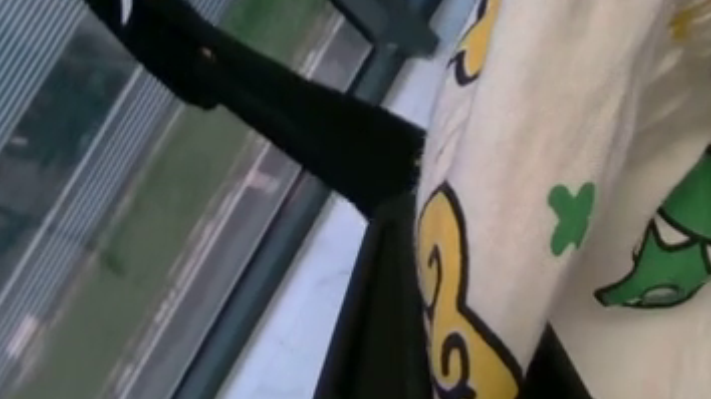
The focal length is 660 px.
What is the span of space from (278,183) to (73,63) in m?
0.57

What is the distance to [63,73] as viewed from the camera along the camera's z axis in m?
1.22

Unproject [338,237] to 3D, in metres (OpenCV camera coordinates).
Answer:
(-0.044, 0.092, 1.528)

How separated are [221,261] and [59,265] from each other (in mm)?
380

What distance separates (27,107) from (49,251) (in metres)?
0.28

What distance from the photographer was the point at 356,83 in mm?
1778

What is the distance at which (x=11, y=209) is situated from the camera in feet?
3.94

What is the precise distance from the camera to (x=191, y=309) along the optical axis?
5.069ft

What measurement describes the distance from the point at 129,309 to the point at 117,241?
6.52 inches

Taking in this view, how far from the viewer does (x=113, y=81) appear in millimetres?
1292

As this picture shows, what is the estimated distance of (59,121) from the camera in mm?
1229

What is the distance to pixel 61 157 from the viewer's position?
4.091 feet

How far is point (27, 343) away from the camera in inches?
50.81

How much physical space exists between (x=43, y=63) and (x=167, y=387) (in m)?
0.80

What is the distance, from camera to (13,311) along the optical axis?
125.3cm

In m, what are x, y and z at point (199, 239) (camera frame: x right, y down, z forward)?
(-0.363, 0.095, 1.515)

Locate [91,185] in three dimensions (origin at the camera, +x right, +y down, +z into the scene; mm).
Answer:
(-526, -26, 1303)
